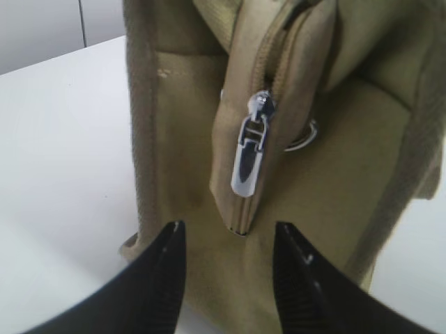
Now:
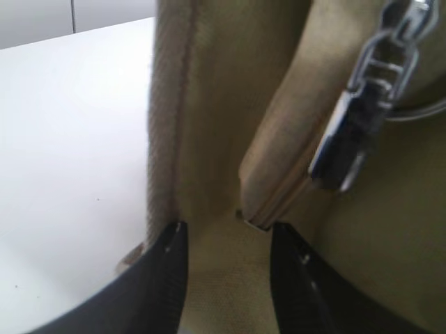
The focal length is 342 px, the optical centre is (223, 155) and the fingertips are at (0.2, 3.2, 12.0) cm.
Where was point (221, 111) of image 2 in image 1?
[183, 141]
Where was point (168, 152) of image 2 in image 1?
[148, 174]
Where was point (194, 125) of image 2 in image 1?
[164, 151]
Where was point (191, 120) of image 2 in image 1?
[162, 149]
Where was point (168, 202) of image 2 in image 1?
[152, 206]
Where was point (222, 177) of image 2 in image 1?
[190, 183]
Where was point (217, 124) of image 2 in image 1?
[181, 149]
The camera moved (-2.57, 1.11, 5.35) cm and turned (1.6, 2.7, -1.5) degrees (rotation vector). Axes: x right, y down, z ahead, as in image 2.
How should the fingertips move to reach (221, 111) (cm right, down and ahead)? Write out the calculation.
In image 1: (183, 141)
Lens distortion: small
Without the rotation = (183, 141) rotated by (-1.6, -2.7, 1.5) degrees = (167, 149)
Disparity in x = 167 - 221 = -54 px
Pixels from centre = 167 - 223 = -56 px
Depth = (focal length * move right - pixels from centre * move ahead) / disparity = (342 * (-2.57) - (-56) * 5.35) / (-54) = (-878.94 - (-299.6)) / (-54) = -579.34 / (-54) = 10.7 cm
Right of the camera = (x - centre x) * depth / focal length = (221 - 223) * 10.7 / 342 = -0.1 cm
Down from the camera = (y - centre y) * depth / focal length = (111 - 155) * 10.7 / 342 = -1.4 cm
Offset = (right, down, depth) - fingertips = (-0.1, -1.4, 10.7) - (0.2, 3.2, 12.0) = (-0.3, -4.6, -1.3) cm
If I closed now, would that point be between the fingertips? no
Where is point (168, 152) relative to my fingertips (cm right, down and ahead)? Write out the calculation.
In image 1: (148, 174)
Lens distortion: small
Without the rotation = (148, 174) rotated by (-1.6, -2.7, 1.5) degrees = (130, 182)
Disparity in x = 130 - 168 = -38 px
Pixels from centre = 130 - 223 = -93 px
Depth = (focal length * move right - pixels from centre * move ahead) / disparity = (342 * (-2.57) - (-93) * 5.35) / (-38) = (-878.94 - (-497.55)) / (-38) = -381.39 / (-38) = 10.0 cm
Right of the camera = (x - centre x) * depth / focal length = (168 - 223) * 10.0 / 342 = -1.6 cm
Down from the camera = (y - centre y) * depth / focal length = (152 - 155) * 10.0 / 342 = -0.1 cm
Offset = (right, down, depth) - fingertips = (-1.6, -0.1, 10.0) - (0.2, 3.2, 12.0) = (-1.8, -3.3, -2.0) cm
If I closed now, would that point be between the fingertips? no
